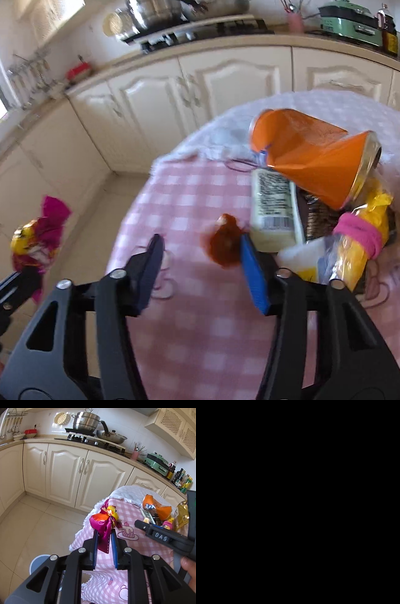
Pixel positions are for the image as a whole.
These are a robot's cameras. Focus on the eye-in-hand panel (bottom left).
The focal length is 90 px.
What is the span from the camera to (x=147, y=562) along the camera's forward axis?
62 mm

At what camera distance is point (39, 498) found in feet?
3.607

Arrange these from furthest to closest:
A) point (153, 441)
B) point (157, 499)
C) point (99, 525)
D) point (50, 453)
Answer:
point (153, 441)
point (50, 453)
point (157, 499)
point (99, 525)

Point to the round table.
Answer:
(133, 546)

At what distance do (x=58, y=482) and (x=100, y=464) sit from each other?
1.565ft

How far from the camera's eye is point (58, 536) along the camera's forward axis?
0.830 metres

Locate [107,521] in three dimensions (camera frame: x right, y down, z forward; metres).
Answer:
(0.012, 0.019, 0.114)

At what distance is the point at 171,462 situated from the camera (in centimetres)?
99.8

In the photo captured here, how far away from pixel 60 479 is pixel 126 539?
0.891m

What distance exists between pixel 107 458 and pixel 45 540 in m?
0.927

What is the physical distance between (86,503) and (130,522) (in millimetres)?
820

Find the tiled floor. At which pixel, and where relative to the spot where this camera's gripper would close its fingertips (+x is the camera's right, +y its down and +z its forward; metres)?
[27, 522], offset (-0.793, 0.134, 0.672)

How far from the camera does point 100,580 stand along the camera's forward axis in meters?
0.231

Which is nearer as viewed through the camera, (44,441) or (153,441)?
(44,441)

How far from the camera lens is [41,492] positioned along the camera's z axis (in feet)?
3.292

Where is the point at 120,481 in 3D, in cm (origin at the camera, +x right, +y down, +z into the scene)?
(19.8, -21.9, 80.6)

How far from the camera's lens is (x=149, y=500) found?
0.837 feet

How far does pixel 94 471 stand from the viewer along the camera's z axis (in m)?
0.781

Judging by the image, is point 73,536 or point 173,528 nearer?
point 173,528
